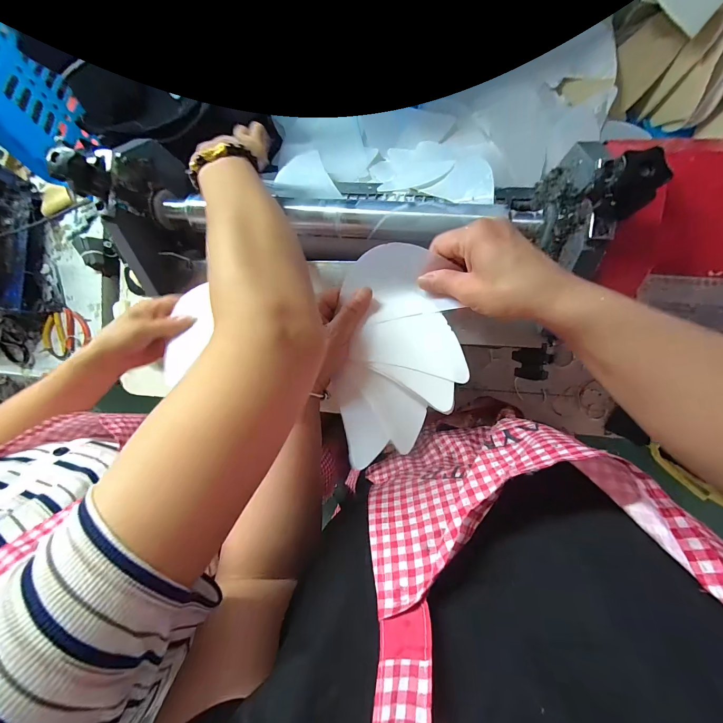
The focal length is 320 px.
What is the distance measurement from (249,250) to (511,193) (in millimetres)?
379

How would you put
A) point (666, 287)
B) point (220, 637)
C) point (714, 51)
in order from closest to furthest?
point (220, 637) → point (666, 287) → point (714, 51)

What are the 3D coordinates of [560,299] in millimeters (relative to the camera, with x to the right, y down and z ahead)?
(145, -45, 233)

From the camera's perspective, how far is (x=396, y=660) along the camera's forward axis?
0.151 meters

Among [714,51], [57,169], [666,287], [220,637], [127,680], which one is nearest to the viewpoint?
[127,680]

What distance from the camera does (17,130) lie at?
1.426 feet

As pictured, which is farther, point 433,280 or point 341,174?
point 341,174

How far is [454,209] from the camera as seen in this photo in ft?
1.158

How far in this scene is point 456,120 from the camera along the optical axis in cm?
50.1

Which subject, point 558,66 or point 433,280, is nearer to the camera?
point 433,280

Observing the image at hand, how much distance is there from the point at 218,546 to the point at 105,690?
0.069 metres

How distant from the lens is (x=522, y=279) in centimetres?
23.8

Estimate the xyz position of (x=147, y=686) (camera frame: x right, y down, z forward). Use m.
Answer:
(-0.133, 0.203, 0.199)

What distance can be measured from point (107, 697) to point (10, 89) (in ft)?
2.367

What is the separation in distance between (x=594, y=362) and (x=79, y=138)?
31.11 inches

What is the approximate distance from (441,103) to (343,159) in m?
0.174

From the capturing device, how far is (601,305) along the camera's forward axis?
22.6 centimetres

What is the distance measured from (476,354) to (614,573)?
0.443m

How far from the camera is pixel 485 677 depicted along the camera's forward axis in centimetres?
13.8

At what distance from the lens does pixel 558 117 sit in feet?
1.672

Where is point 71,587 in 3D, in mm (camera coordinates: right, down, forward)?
(-130, 102, 144)

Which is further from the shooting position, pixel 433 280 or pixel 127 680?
pixel 433 280

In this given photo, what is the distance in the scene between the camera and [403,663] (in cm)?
14.8
